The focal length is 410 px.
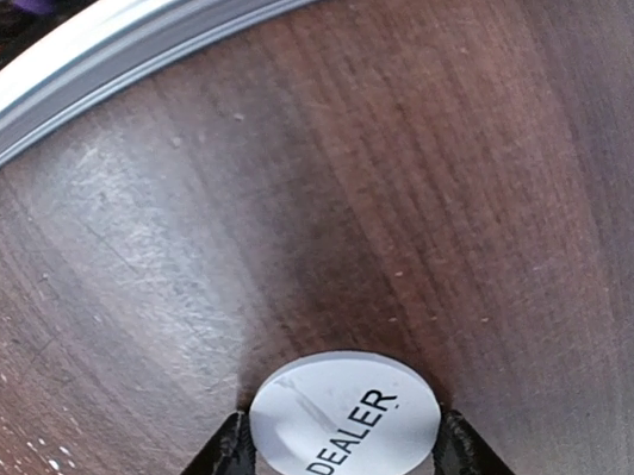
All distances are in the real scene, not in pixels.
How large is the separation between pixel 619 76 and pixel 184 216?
0.094 meters

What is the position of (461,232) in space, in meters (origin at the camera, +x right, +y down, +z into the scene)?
(0.028, -0.001, 0.076)

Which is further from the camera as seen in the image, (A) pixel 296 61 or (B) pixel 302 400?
(B) pixel 302 400

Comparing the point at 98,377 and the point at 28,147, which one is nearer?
the point at 28,147

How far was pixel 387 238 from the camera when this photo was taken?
0.077m

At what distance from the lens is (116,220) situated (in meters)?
0.079

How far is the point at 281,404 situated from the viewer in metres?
0.089

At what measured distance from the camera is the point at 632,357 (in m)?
0.085

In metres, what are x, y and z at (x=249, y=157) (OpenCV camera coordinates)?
(-0.012, -0.015, 0.073)

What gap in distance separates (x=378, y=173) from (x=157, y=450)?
0.328 ft

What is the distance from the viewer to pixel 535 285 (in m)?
0.079

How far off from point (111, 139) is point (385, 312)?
0.218ft

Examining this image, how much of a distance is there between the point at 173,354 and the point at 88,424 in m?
0.049

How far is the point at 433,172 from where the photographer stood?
72 mm

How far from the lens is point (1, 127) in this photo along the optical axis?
4.7 centimetres

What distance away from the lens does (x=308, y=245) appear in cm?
7.8

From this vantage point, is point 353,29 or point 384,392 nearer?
point 353,29

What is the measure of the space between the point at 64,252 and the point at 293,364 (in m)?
0.059

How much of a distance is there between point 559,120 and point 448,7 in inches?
1.21

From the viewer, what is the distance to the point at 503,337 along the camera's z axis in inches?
3.28

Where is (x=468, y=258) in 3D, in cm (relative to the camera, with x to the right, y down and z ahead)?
(3.0, 0.5, 7.7)
